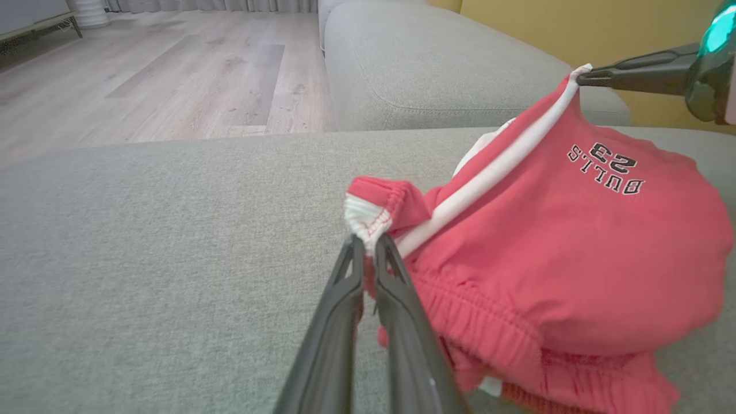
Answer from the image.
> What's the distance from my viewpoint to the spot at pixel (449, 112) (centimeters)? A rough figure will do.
I'd estimate 46 centimeters.
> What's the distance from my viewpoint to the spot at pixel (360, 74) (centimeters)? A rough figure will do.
I'd estimate 57 centimeters.
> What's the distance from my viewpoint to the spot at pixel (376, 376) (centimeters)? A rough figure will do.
I'd estimate 12 centimeters.
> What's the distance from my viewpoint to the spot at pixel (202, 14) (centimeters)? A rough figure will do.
I'd estimate 257 centimeters.
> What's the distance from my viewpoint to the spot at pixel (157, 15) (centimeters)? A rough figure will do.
I'd estimate 247 centimeters.
